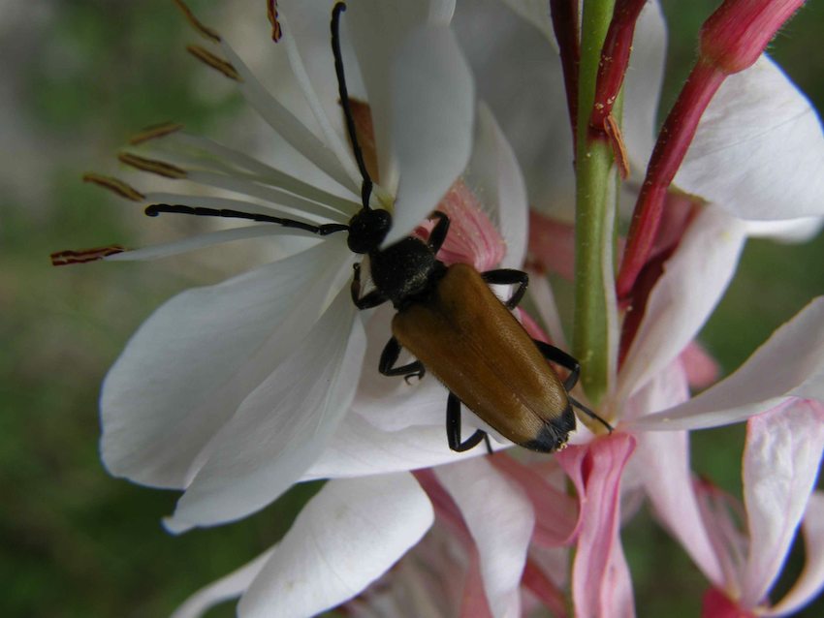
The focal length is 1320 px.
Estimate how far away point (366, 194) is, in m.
0.06
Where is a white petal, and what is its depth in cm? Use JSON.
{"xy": [279, 425], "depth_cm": 5.2}
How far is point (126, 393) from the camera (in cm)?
5.4
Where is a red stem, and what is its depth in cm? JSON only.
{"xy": [665, 170], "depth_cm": 5.1}
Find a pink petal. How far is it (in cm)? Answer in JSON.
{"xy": [681, 297], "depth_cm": 5.6}
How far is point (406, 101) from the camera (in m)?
0.04
